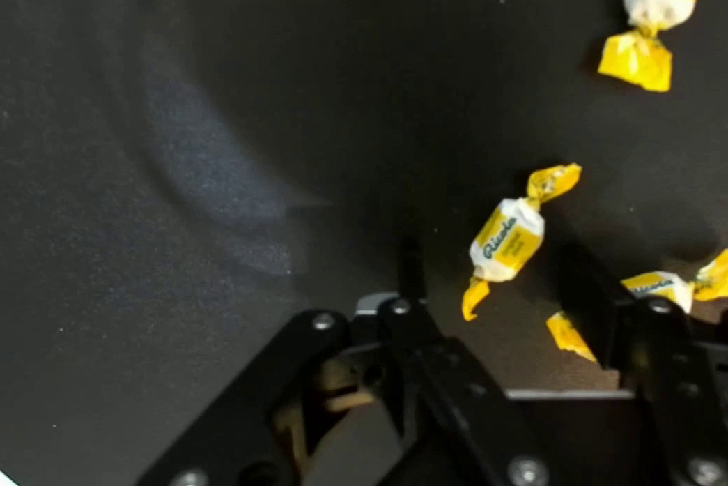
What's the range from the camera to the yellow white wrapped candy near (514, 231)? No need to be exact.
About 15 centimetres.
